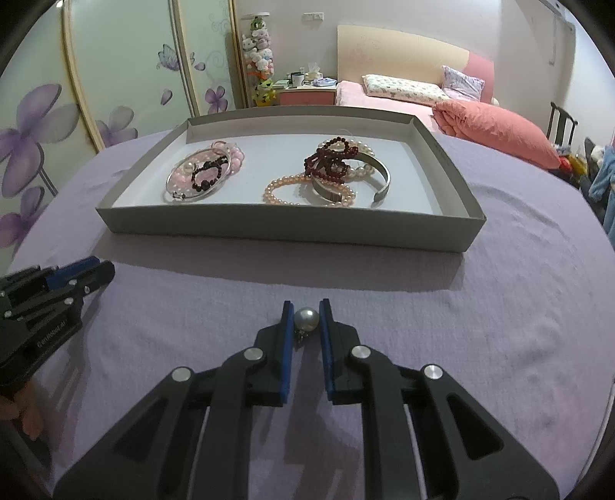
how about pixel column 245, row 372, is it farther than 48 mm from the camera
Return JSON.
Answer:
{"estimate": true}
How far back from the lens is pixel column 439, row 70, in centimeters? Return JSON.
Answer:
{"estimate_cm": 132.8}
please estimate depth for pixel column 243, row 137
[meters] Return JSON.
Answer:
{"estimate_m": 0.283}
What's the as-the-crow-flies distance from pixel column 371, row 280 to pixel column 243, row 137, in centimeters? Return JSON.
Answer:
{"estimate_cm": 25.5}
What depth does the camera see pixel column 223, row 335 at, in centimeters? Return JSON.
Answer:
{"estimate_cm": 12.2}
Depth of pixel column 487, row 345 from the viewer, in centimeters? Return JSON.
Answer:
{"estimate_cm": 10.5}
